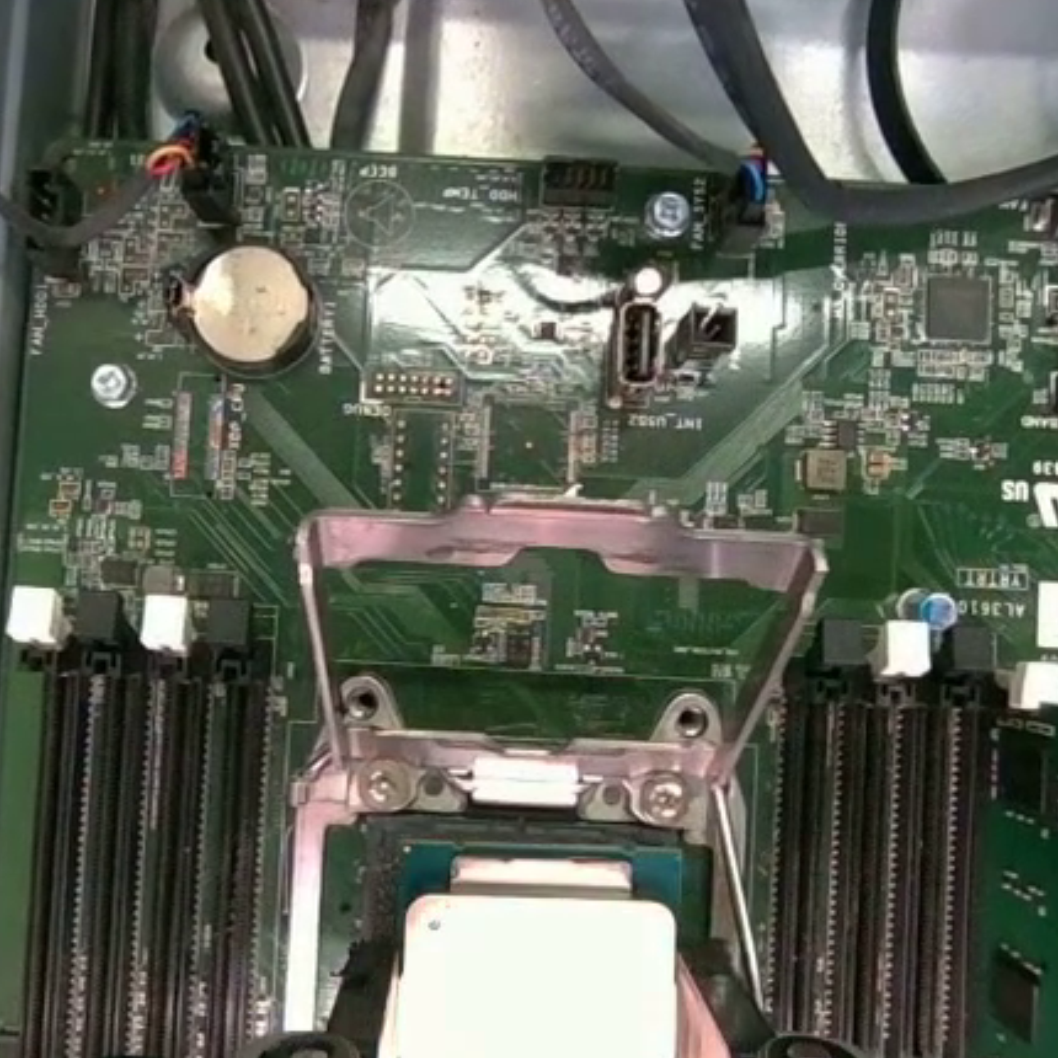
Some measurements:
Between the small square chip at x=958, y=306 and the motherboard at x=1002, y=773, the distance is 8.0 cm.
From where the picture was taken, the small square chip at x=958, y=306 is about 17.0 cm away.
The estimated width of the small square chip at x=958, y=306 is 1.1 cm.
